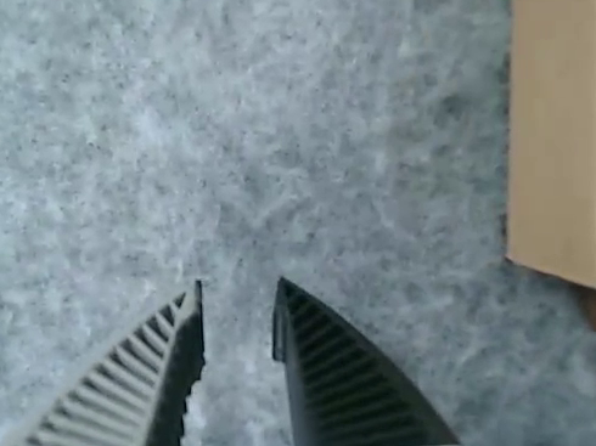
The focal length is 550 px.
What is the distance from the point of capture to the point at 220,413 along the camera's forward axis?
0.478 feet

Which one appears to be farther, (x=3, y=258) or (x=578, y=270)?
(x=3, y=258)

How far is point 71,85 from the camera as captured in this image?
13.6 centimetres

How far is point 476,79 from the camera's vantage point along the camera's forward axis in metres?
0.14

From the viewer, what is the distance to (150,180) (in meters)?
0.14

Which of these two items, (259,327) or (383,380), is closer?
(383,380)

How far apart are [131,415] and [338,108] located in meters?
0.09

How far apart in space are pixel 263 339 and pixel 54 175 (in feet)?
0.23

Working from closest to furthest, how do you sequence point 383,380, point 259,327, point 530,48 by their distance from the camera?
1. point 383,380
2. point 530,48
3. point 259,327

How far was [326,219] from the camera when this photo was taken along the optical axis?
0.14 metres

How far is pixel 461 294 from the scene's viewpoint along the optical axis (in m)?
0.14

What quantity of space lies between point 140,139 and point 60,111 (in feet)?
0.07

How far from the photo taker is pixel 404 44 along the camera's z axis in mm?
137

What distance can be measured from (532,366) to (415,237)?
4.5 centimetres

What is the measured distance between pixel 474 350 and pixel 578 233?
5.3cm

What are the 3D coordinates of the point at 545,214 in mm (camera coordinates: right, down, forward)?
(50, -2, 115)

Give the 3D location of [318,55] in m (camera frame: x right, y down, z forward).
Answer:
(0.005, -0.041, 0.137)

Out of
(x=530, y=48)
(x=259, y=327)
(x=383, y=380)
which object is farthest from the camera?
(x=259, y=327)

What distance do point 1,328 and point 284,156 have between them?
89 millimetres

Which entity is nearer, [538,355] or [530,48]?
[530,48]

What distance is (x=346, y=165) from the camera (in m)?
0.14

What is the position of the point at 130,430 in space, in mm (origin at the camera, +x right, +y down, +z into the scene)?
(-26, 32, 82)

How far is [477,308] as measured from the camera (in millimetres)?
144
